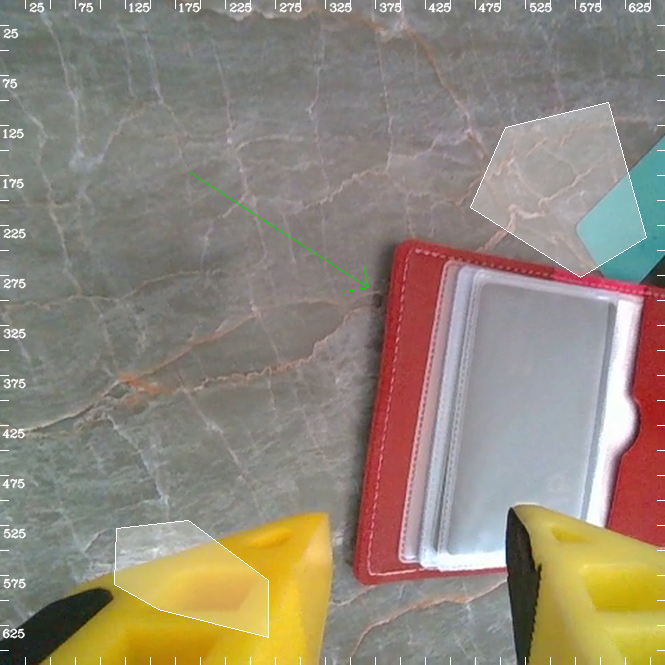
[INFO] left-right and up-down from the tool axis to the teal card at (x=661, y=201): Right: 91 millimetres / up: 28 millimetres
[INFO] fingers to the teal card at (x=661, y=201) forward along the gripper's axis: 139 millimetres
